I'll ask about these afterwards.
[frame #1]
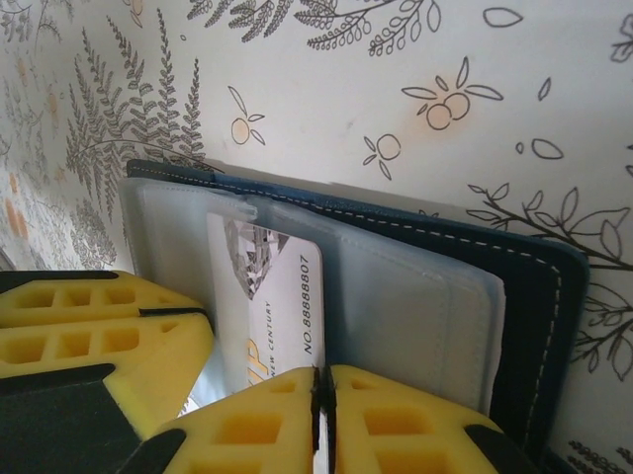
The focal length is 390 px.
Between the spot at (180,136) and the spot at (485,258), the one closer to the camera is the spot at (485,258).
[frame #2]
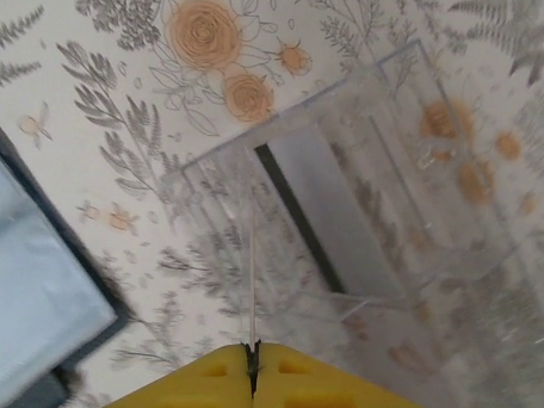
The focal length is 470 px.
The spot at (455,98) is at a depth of 32 cm.
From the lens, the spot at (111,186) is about 23 cm away.
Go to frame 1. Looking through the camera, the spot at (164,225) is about 14 cm away.
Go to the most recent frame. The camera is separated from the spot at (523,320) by 34 cm.
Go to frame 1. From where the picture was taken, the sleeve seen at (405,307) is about 8 cm away.
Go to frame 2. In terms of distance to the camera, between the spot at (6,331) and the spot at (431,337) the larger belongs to the spot at (431,337).
